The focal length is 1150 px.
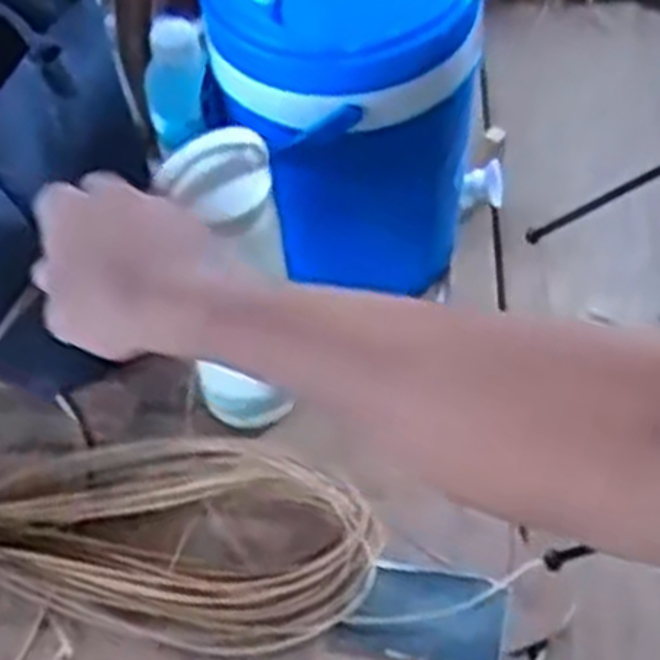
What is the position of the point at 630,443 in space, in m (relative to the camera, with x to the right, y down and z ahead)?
(0.106, 0.040, 0.409)

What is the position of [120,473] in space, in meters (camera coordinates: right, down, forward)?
(-0.134, 0.091, 0.749)

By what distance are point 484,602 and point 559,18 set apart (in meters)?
1.47

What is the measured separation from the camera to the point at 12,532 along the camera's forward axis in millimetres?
735

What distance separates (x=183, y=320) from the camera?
0.51 meters

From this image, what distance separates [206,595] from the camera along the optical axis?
0.72 metres

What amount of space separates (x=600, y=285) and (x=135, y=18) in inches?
41.34

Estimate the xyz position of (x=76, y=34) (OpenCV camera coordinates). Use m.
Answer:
(-0.155, -0.181, 0.691)

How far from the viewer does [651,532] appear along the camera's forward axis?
0.41 meters

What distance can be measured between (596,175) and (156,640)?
1.24 metres

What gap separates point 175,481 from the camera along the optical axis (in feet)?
2.45

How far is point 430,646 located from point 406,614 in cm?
2.4

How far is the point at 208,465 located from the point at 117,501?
64 millimetres

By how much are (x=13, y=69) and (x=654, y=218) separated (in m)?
1.16

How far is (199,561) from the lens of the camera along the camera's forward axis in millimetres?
736

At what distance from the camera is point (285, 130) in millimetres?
683

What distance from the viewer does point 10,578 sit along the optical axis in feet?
2.39

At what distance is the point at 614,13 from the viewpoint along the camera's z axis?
1.99 m
